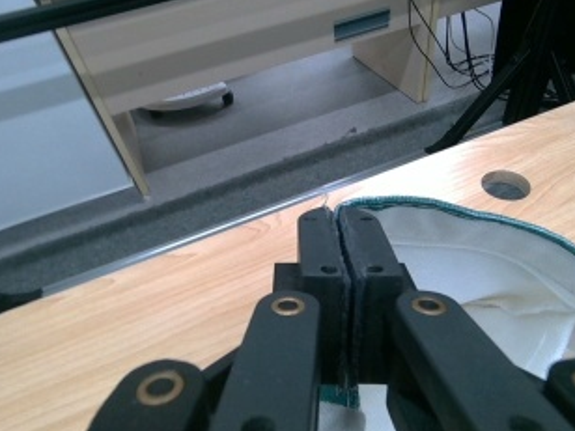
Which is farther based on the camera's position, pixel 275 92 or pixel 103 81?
pixel 275 92

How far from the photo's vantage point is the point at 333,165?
4.857 feet

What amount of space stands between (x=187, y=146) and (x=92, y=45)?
1.920ft

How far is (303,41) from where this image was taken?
1.369m

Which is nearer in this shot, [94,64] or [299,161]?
[94,64]

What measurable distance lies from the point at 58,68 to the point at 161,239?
0.572 meters

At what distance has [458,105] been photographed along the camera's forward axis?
165.0 centimetres

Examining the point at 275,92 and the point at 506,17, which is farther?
the point at 275,92

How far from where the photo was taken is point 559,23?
4.010 ft

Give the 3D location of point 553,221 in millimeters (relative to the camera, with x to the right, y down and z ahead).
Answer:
(262, 5, 392)

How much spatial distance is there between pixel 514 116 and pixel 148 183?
137.5 centimetres

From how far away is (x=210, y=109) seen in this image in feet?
6.186

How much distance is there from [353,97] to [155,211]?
983 mm

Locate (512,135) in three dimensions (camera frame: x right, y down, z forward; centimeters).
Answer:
(28.0, -10.0, 49.7)

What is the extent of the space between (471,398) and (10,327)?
1.477 feet

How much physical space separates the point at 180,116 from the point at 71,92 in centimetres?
71.9

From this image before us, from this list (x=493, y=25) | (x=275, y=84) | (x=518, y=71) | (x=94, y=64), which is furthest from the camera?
(x=275, y=84)

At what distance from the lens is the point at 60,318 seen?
387mm

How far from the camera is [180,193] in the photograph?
4.832ft

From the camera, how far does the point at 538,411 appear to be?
49 mm

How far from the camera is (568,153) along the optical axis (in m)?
0.458

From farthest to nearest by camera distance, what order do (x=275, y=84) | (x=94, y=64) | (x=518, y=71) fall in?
(x=275, y=84), (x=518, y=71), (x=94, y=64)

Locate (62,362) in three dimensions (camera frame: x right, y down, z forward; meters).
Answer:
(-0.195, 0.128, 0.352)
